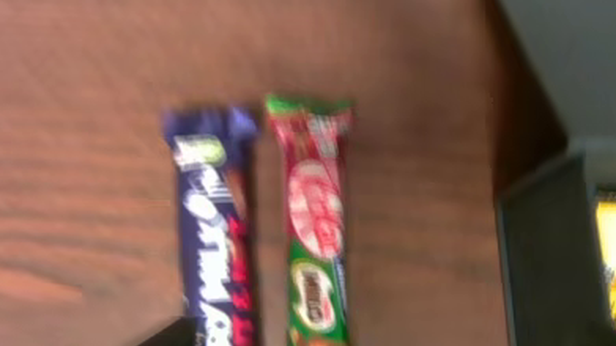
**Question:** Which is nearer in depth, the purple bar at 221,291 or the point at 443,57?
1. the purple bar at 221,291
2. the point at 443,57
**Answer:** 1. the purple bar at 221,291

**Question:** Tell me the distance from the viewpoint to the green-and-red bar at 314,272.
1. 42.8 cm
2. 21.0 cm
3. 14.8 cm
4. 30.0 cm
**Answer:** 2. 21.0 cm

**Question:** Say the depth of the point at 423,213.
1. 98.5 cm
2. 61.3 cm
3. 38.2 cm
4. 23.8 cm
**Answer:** 4. 23.8 cm

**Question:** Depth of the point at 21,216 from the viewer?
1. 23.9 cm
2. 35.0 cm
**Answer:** 1. 23.9 cm

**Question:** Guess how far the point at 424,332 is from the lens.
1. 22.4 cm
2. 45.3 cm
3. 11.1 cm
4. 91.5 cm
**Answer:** 1. 22.4 cm

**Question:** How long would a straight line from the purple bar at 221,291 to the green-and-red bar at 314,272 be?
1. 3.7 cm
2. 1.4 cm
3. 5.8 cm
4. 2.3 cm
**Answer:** 1. 3.7 cm

